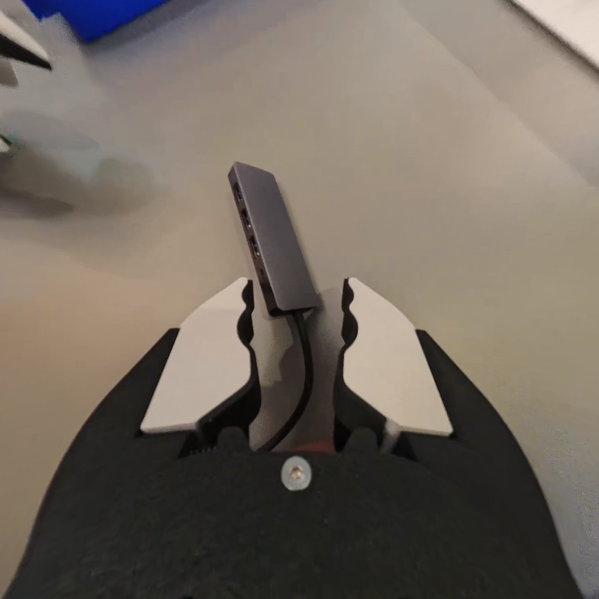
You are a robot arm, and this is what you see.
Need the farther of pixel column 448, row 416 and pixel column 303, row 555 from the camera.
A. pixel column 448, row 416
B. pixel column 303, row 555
A. pixel column 448, row 416
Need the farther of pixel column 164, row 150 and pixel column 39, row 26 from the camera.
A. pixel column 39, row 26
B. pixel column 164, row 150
A. pixel column 39, row 26
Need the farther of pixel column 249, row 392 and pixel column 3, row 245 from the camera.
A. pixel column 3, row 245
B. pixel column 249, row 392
A. pixel column 3, row 245
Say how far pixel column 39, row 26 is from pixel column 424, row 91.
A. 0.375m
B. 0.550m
A. 0.375m
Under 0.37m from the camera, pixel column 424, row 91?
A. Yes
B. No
A. Yes
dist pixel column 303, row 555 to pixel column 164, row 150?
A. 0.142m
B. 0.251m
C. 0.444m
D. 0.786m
B. 0.251m
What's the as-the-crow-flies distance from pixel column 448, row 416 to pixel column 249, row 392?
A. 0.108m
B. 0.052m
B. 0.052m
